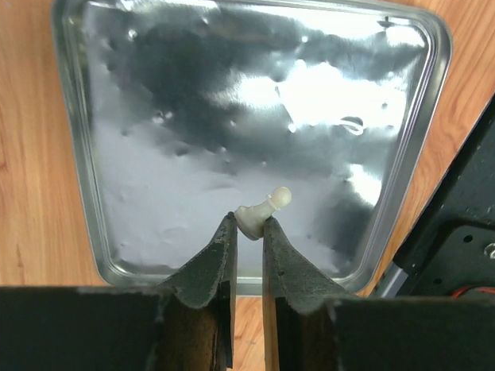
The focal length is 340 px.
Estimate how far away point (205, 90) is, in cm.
17.6
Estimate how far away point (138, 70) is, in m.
0.17
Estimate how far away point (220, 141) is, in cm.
19.0
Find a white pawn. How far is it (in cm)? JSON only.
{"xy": [252, 216], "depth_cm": 14.4}
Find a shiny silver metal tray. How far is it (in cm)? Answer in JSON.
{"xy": [245, 93], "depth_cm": 17.8}
